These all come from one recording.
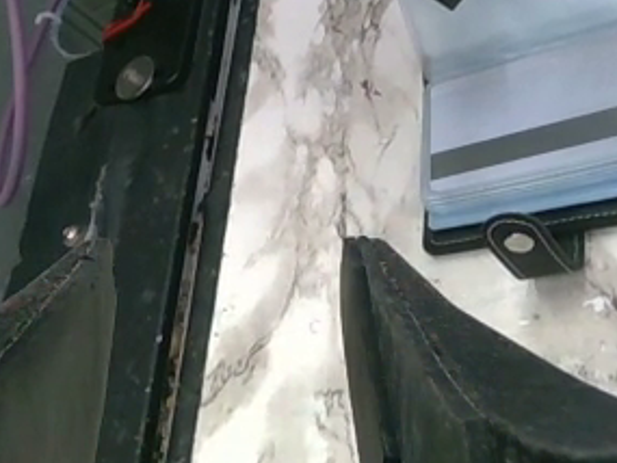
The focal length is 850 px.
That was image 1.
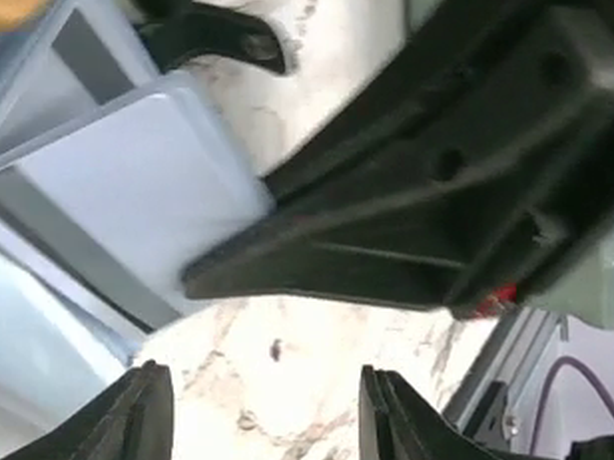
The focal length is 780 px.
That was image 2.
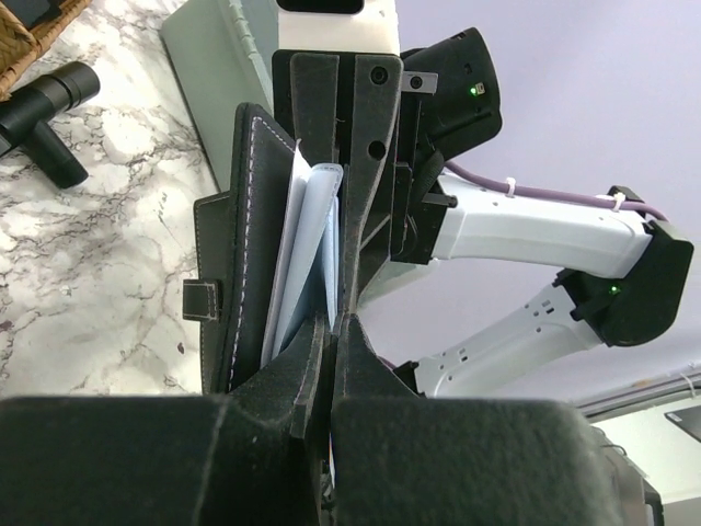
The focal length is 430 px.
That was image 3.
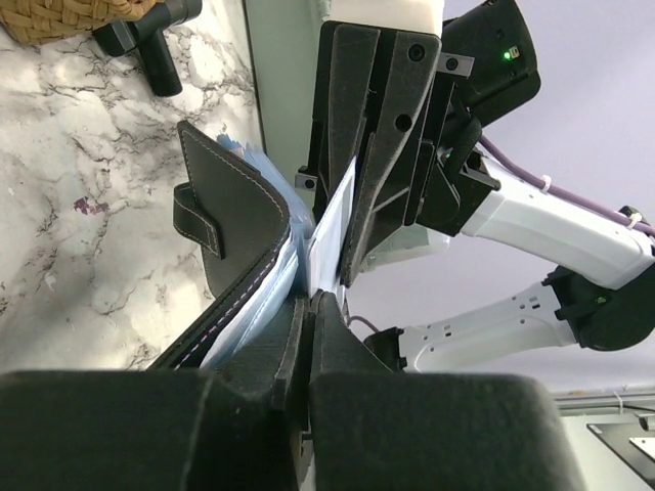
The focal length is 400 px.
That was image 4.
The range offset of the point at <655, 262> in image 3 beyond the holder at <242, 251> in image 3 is 23.8 cm.
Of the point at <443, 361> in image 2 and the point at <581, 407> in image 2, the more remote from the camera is the point at <581, 407> in image 2.
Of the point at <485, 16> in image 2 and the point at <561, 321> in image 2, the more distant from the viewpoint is the point at <561, 321> in image 2.
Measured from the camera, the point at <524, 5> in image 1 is 35.0 cm away.
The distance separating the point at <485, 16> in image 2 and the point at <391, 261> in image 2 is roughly 7.9 cm.
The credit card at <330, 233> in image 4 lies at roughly 14.6 cm from the camera.
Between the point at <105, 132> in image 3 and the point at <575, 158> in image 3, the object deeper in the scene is the point at <575, 158> in image 3.
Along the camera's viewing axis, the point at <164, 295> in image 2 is 22.3 cm out.
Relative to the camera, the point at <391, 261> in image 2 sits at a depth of 23.5 cm.
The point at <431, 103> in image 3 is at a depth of 27.2 cm.
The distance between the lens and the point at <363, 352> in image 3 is 10.3 cm.
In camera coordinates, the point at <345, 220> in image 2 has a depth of 20.2 cm.
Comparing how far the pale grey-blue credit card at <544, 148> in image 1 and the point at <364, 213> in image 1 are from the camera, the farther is the point at <364, 213> in image 1.
